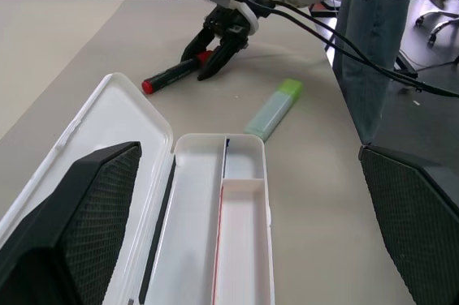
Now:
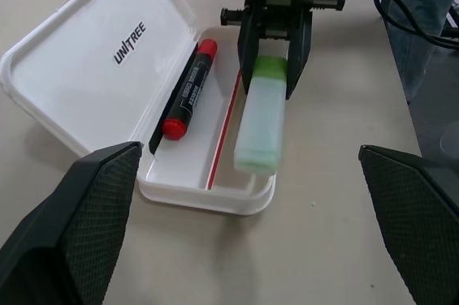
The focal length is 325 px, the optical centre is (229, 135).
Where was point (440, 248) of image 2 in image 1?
on the gripper
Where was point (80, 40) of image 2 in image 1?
hidden
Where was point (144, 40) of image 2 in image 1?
hidden
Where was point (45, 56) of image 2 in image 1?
hidden
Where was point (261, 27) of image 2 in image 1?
moved
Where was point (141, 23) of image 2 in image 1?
hidden
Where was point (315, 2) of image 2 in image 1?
moved
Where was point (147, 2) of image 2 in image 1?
[123, 126]
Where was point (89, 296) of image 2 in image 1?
on the gripper
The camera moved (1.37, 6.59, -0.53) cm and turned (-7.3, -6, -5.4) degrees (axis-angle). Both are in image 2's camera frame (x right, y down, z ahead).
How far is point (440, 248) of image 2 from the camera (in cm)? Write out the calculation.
In image 1: it moves with the camera, so can't triangulate
Depth ≈ 6.5 cm
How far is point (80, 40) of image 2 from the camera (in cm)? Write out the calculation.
In image 1: hidden, so can't triangulate
Depth ≈ 20.5 cm
